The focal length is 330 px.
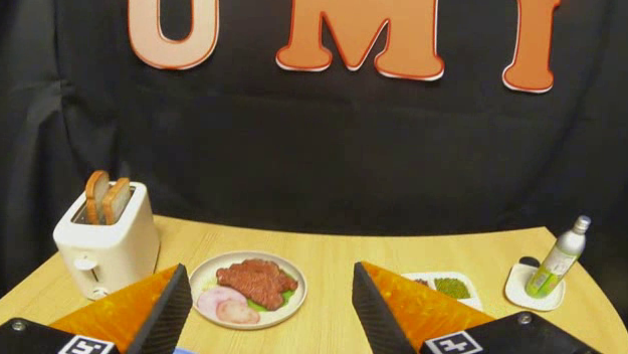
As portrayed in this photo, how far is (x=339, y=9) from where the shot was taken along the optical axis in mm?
586

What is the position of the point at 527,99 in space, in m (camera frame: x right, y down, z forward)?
(0.500, -0.181, 0.627)

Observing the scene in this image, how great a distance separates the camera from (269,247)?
0.664 m

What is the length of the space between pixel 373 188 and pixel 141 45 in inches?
27.79

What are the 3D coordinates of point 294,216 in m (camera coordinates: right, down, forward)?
(-0.048, 0.120, 0.855)

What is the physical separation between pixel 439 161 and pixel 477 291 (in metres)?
0.350

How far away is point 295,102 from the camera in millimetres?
703

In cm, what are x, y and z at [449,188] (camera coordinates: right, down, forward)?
(33.2, 4.1, 75.9)

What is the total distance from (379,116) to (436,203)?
295 mm

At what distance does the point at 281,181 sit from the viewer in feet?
2.655

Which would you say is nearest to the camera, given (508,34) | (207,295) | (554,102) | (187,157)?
(207,295)

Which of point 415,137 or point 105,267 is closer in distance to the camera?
point 105,267

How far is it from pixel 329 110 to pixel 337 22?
21.7 cm

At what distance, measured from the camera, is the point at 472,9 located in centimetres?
54.7

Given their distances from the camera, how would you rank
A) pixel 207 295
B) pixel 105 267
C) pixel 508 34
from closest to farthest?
1. pixel 105 267
2. pixel 207 295
3. pixel 508 34

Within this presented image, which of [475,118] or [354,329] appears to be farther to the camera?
[475,118]

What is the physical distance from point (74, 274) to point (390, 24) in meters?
0.783

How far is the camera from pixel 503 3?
0.525 metres

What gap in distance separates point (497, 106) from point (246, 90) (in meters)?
0.576

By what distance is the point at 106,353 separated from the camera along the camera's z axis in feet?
0.213

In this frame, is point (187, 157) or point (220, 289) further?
point (187, 157)

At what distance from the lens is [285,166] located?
2.580ft

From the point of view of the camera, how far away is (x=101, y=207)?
1.494ft
